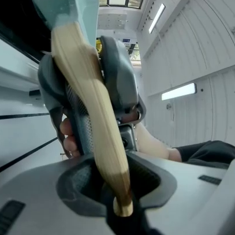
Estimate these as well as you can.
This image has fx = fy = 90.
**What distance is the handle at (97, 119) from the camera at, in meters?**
0.07

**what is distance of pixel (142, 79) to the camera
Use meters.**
3.58

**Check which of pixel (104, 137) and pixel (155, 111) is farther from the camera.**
pixel (155, 111)

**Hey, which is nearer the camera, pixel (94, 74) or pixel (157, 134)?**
pixel (94, 74)

